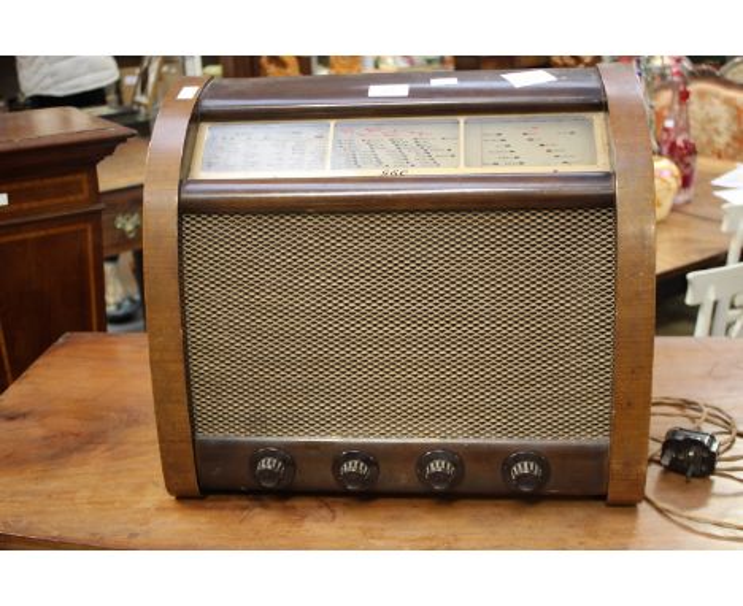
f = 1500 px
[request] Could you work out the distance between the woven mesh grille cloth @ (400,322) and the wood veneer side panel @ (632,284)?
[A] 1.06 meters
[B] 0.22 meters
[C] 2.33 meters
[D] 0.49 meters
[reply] [B] 0.22 meters
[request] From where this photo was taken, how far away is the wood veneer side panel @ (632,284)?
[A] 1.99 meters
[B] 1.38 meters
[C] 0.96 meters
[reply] [B] 1.38 meters
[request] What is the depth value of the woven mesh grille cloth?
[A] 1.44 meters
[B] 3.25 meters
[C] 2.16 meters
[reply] [A] 1.44 meters
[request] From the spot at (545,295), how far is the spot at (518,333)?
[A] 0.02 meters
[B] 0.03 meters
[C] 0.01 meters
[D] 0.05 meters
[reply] [D] 0.05 meters
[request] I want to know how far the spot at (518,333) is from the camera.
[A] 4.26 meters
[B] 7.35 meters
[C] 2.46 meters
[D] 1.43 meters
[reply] [D] 1.43 meters
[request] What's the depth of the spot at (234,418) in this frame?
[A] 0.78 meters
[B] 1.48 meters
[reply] [B] 1.48 meters
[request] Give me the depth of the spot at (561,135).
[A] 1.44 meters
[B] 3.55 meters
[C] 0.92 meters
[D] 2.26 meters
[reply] [A] 1.44 meters
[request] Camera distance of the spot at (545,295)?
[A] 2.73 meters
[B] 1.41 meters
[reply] [B] 1.41 meters
